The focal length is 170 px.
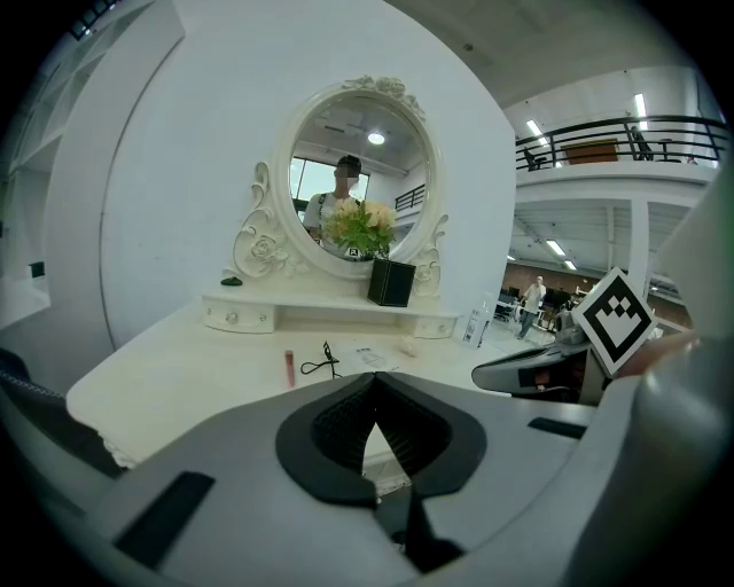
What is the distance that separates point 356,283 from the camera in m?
0.519

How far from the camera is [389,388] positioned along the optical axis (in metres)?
0.087

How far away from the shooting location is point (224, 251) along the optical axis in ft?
1.238

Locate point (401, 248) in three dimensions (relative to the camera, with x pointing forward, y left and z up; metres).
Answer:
(0.542, -0.103, 0.139)

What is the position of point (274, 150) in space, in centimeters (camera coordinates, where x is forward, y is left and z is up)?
(34.6, 25.0, 37.0)

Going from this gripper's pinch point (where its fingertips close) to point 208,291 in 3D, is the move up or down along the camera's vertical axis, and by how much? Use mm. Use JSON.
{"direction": "up", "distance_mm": 52}

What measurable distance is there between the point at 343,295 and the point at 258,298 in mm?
231

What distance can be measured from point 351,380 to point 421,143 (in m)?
0.732

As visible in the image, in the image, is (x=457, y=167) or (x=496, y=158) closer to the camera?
(x=457, y=167)

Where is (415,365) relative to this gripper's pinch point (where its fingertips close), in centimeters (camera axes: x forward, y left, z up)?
(24.9, -9.4, -11.1)

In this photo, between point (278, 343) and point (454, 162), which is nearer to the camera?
point (278, 343)

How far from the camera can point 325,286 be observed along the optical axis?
49.2 cm

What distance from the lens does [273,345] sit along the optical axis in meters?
0.325

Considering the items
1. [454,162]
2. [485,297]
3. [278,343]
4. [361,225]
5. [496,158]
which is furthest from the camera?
[496,158]

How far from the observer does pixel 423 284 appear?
0.600m

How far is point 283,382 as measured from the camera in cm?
23.8

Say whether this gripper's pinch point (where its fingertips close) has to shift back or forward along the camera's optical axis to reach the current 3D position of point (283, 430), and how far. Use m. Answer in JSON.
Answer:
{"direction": "back", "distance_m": 0.060}

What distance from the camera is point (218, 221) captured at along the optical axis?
0.358 m

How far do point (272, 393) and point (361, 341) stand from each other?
25.3 centimetres

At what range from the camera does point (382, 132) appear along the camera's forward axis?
464 mm

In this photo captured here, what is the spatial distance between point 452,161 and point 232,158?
728 millimetres

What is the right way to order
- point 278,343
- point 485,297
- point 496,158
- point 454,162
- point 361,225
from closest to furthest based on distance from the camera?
point 278,343 → point 361,225 → point 485,297 → point 454,162 → point 496,158

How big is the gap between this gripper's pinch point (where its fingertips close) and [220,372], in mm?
277

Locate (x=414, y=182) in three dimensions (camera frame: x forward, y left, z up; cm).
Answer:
(54.4, -15.8, 38.5)

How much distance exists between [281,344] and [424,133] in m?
0.772

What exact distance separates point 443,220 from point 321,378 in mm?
598

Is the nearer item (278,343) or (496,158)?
(278,343)
